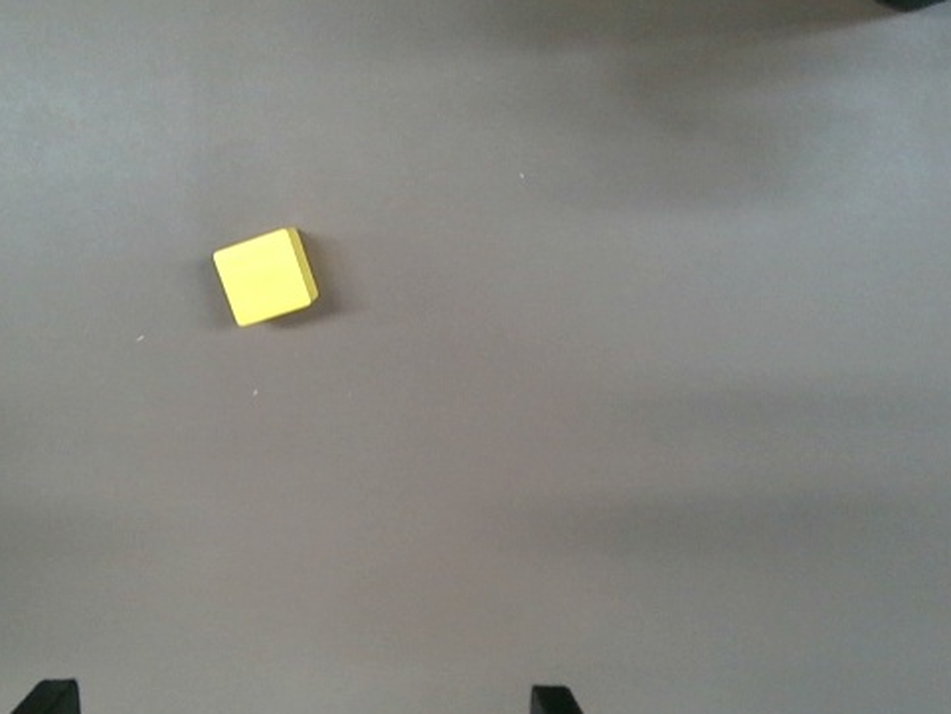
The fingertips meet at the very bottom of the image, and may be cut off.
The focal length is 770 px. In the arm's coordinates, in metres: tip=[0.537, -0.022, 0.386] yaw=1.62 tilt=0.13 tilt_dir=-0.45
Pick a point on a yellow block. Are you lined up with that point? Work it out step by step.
Yellow block: pixel (267, 279)
Spot straight below the gripper: (376, 385)
Error right in the picture ≈ -0.065 m
Error up in the picture ≈ 0.076 m
Picture right, in the arm's axes = (cos(yaw), sin(yaw)) = (cos(1.62), sin(1.62)) = (-0.049, 0.999)
Picture up, in the arm's axes = (-sin(yaw), cos(yaw)) = (-0.999, -0.049)
Move = error right * picture right + error up * picture up = -0.065 * (-0.049, 0.999) + 0.076 * (-0.999, -0.049) = (-0.073, -0.069) m
Goal = tip + move = (0.537, -0.022) + (-0.073, -0.069) = (0.464, -0.091) m
Distance to move = sqrt((-0.073)^2 + (-0.069)^2) = 0.100 m
Lined up (within 0.02 m)? 0.100 >= 0.02, so no
